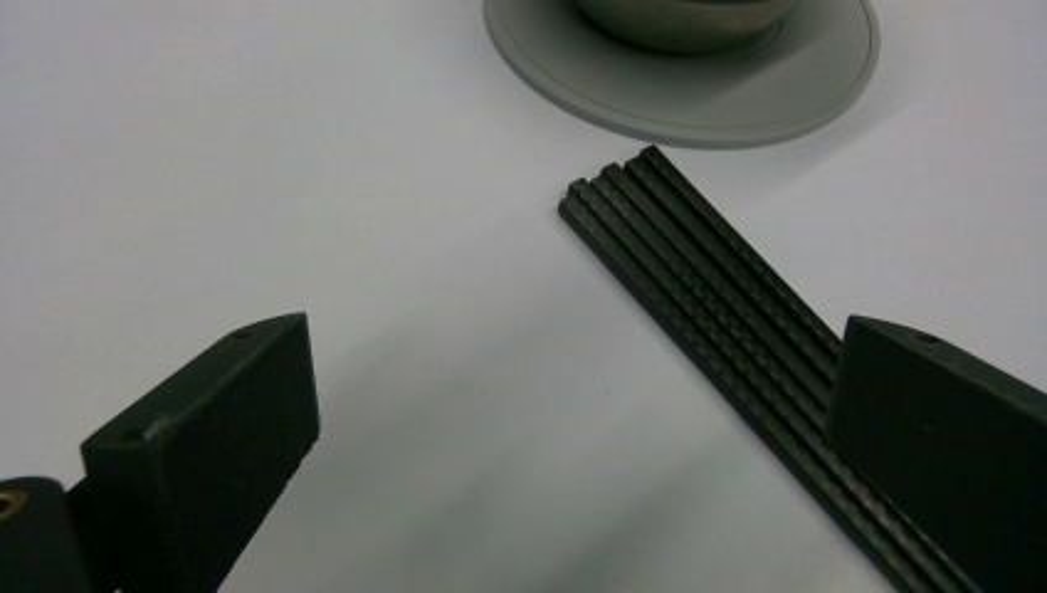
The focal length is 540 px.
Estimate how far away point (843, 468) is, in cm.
13.0
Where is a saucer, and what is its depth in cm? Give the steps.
Pixel: (692, 102)
Edge pixels: (519, 75), (870, 75)
Size in the image = 870 − 519 = 351 px
Physical size ≈ 13.2 cm
Depth = focal length × physical size ÷ size in the image = 540 × 13.2 ÷ 351 = 20.3 cm
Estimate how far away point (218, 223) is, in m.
0.162
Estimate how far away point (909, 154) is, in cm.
18.5
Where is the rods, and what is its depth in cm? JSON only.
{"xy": [702, 307], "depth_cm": 14.9}
